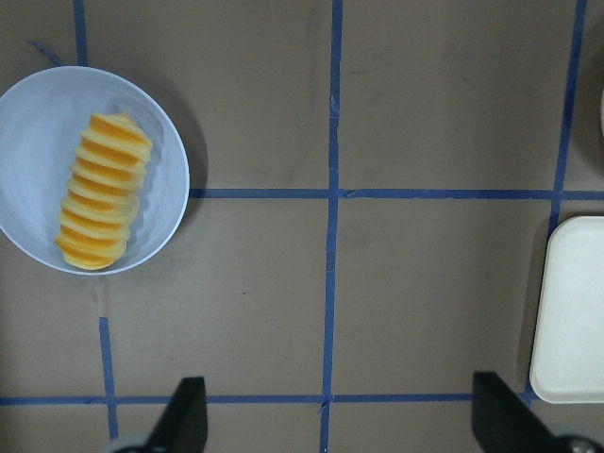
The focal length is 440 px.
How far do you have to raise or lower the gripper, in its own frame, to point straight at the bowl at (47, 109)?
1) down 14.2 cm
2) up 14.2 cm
2)

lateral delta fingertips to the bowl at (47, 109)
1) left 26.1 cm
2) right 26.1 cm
1)

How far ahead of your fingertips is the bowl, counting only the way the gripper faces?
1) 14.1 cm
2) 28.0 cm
2)

